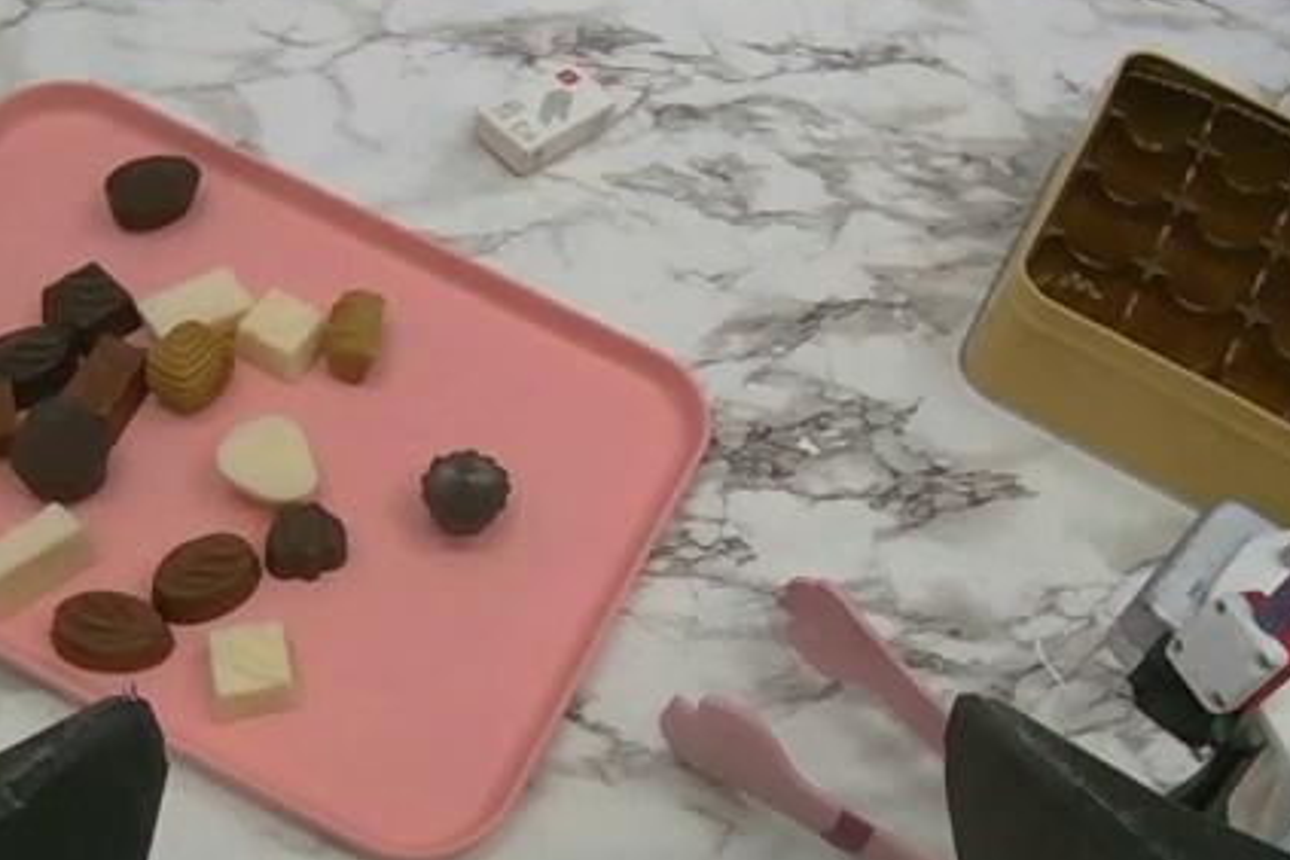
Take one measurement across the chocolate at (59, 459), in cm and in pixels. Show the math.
Real size ≈ 3.3 cm
Endpoints: (40, 498), (85, 408)
Size in the image = √((85 − 40)² + (498 − 408)²) = 101 px
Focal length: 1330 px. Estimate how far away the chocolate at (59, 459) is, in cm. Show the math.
Distance = focal length × real size / size in the image = 1330 × 3.3 / 101 = 43.5 cm
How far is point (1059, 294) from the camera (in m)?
0.529
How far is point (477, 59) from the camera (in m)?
0.588
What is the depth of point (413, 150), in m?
0.553
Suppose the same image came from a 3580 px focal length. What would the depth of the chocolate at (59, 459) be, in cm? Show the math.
Distance = focal length × real size / size in the image = 3580 × 3.3 / 101 = 117.0 cm
